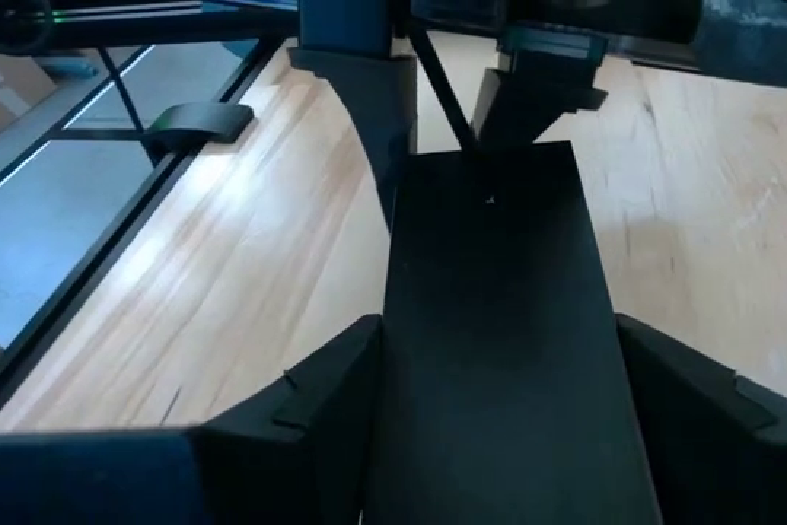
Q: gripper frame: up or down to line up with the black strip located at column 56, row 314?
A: Down
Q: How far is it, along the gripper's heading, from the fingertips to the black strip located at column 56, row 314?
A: 7.2cm
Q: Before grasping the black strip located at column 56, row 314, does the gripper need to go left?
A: Yep
